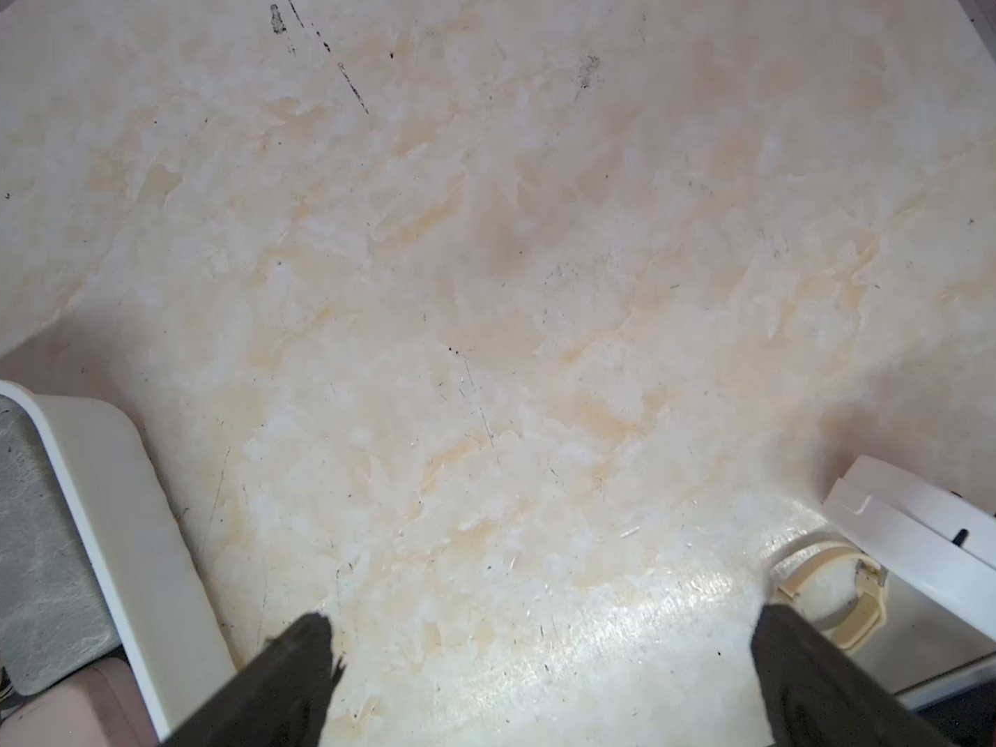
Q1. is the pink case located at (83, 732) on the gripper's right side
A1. no

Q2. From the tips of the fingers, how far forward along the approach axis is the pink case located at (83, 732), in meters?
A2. 0.097 m

